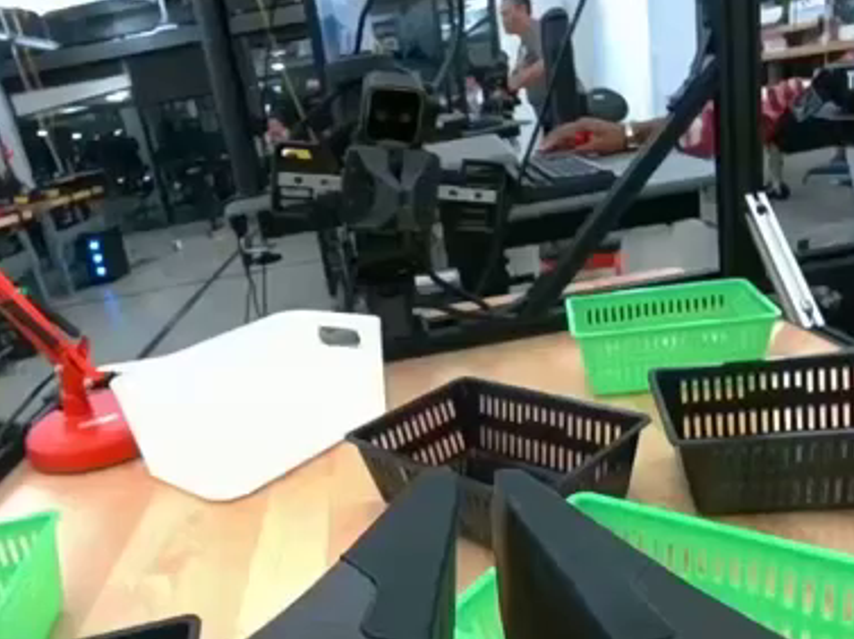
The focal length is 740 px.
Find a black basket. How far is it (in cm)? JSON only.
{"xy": [476, 429], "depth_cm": 52.9}
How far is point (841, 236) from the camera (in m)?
0.856
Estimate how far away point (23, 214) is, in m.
3.602
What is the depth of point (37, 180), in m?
3.938
